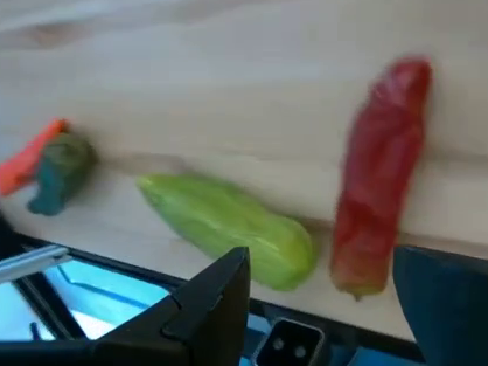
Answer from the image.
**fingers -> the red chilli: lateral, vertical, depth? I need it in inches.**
right 1.2 inches; up 0.2 inches; forward 2.5 inches

